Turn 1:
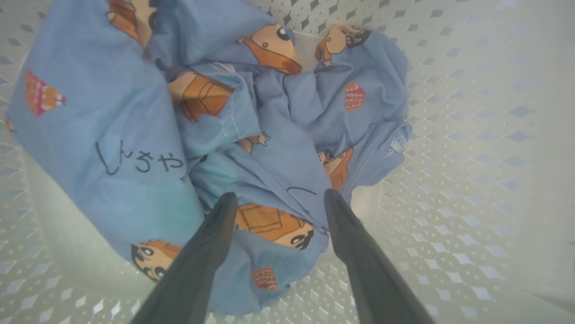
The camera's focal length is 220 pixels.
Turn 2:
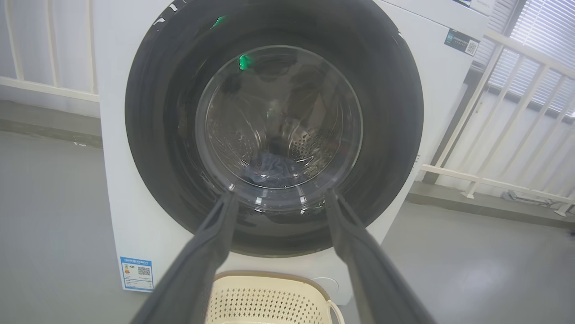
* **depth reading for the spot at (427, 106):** 38.5 cm
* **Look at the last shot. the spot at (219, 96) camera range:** 36.2 cm
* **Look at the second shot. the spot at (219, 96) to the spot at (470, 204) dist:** 163.3 cm
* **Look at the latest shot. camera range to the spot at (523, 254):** 102.5 cm
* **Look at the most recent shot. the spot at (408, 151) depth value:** 37.4 cm
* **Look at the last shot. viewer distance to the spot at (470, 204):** 132.6 cm
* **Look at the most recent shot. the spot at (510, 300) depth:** 74.2 cm
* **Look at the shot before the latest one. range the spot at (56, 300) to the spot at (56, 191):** 6.8 cm
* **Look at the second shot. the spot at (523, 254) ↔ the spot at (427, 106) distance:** 128.0 cm
